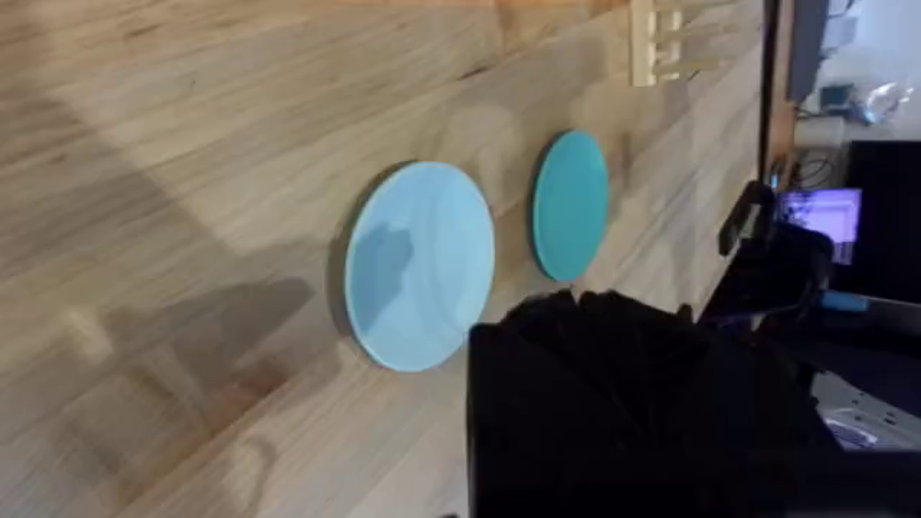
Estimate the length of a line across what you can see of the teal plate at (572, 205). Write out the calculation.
Physical size ~ 11.6 cm
Edge pixels: (569, 130), (569, 281)
Size in pixels = 281 - 130 = 151 px
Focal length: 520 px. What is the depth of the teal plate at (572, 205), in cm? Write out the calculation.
Distance = focal length * physical size / size in pixels = 520 * 11.6 / 151 = 39.9 cm
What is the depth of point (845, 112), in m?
2.036
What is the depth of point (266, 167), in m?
0.213
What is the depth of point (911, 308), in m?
2.039
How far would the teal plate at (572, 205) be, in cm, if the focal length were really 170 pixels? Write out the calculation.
Distance = focal length * physical size / size in pixels = 170 * 11.6 / 151 = 13.1 cm
